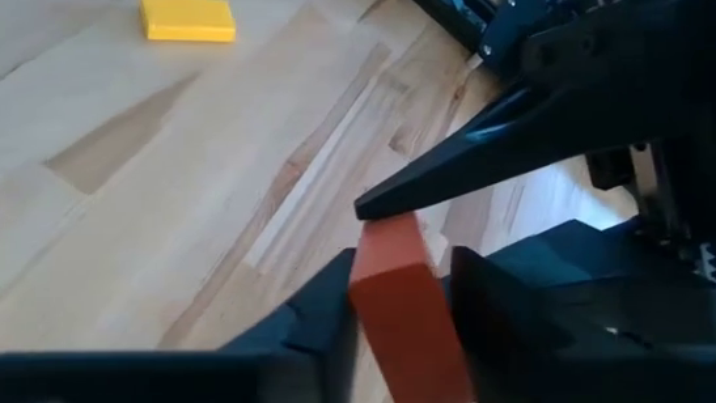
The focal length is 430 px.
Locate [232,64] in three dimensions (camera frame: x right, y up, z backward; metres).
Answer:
(-0.098, 0.107, -0.330)

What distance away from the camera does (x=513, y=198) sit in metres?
0.422

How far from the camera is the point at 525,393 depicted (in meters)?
0.067

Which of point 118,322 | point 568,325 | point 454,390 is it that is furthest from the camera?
point 118,322

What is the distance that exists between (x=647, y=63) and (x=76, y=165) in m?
0.288

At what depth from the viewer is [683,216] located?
4.64 inches

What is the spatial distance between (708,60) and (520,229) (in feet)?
1.052

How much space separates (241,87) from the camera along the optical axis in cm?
32.6

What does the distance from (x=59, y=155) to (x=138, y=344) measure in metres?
0.122

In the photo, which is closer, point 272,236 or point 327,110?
point 272,236

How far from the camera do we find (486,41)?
445 mm

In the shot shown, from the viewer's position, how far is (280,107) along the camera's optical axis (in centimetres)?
33.6

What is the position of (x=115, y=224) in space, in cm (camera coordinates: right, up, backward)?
(-14.5, -1.4, -25.6)

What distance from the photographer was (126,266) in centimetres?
25.2

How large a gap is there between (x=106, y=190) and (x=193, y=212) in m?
0.051

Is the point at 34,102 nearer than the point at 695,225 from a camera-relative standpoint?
No

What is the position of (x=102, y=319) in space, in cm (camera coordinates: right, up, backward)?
(-14.1, -6.5, -23.8)

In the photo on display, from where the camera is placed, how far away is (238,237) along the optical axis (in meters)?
0.287

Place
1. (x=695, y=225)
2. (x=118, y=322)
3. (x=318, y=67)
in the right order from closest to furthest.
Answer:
(x=695, y=225) → (x=118, y=322) → (x=318, y=67)

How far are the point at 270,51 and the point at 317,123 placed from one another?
72 mm

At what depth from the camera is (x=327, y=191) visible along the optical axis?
330 millimetres

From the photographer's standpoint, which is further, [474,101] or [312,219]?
[474,101]

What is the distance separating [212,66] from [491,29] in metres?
0.295
